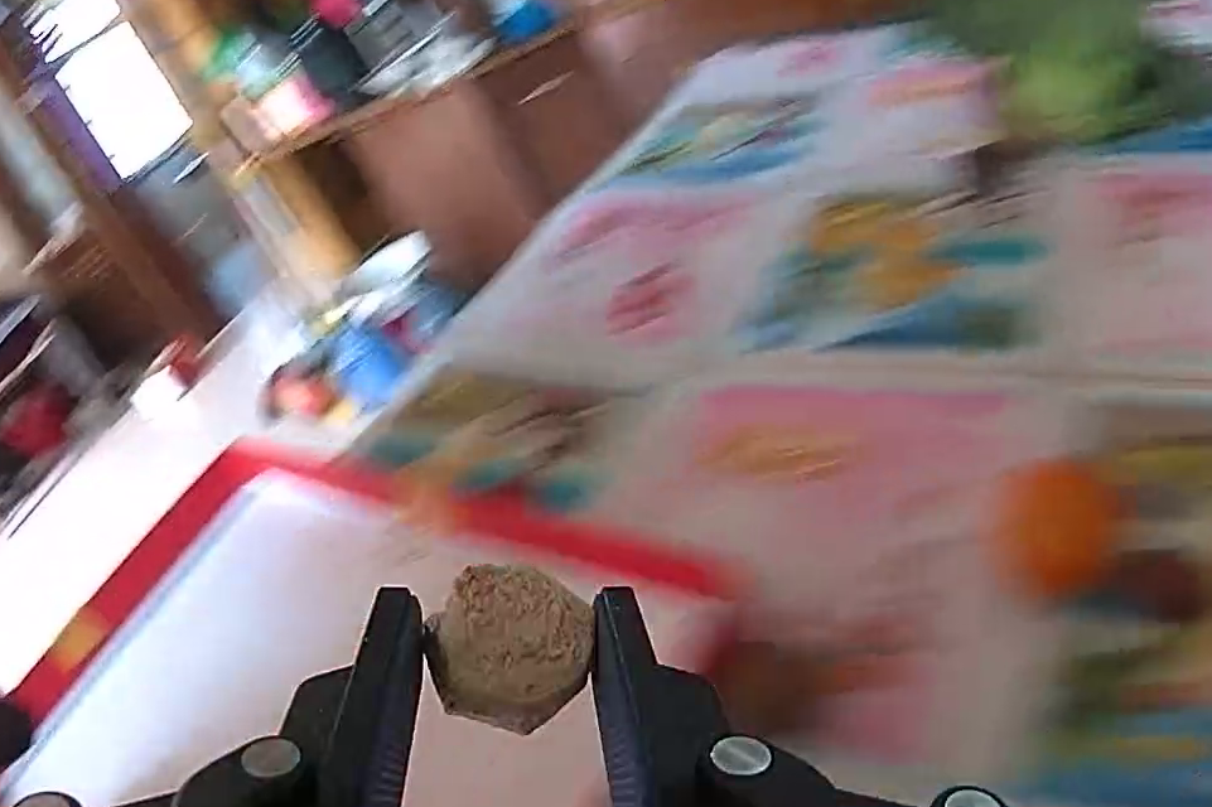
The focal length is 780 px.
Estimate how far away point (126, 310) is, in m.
3.57
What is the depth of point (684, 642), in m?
0.20
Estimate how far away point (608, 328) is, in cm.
34.4
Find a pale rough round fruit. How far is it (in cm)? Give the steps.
Location: (510, 650)
Opposite edges: (488, 723), (533, 569)
Span in the image = sqrt((533 - 488)^2 + (723 - 569)^2) = 160 px
Physical span: about 2.4 cm
Distance from the camera = focal length * physical span / span in the image = 780 * 2.4 / 160 = 11.7 cm
